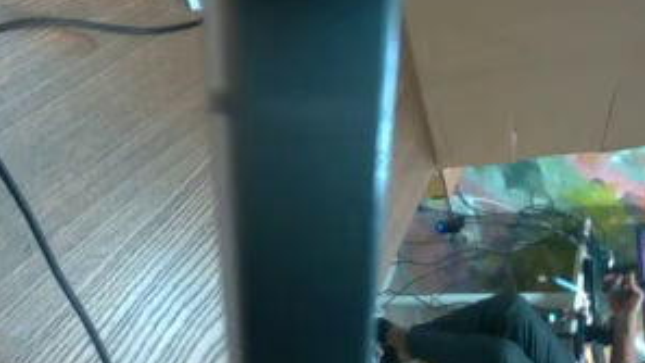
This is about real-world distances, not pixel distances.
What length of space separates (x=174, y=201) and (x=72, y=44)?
0.409 ft

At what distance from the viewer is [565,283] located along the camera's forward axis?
7.227 ft

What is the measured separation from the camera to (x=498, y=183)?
2538 mm

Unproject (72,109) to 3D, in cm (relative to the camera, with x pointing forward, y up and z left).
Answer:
(40.4, 4.1, 14.3)

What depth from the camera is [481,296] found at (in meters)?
2.436

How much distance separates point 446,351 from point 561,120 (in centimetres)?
96.4

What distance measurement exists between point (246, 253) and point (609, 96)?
0.902 metres

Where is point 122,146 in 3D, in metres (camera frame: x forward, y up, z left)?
(0.438, 0.021, 0.124)

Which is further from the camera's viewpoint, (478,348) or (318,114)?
(478,348)

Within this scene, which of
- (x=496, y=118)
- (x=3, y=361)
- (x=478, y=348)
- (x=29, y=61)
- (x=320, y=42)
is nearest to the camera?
(x=320, y=42)

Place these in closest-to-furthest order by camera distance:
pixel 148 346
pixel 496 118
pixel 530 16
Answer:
pixel 148 346, pixel 530 16, pixel 496 118

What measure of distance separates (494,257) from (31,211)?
2294mm

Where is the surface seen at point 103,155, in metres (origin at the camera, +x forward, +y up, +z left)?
(0.422, 0.015, 0.132)

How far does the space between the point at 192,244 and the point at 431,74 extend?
1.736 ft

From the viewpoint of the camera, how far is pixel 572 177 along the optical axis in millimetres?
2472

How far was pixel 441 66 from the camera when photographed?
922 millimetres

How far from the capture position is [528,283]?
2.334 meters

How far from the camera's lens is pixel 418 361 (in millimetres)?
1842

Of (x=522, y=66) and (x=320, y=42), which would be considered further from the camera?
(x=522, y=66)

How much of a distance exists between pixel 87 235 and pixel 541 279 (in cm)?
209.6

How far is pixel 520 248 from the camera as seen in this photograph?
248.9cm

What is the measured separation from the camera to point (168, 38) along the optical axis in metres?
0.486

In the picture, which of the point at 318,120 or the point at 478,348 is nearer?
the point at 318,120
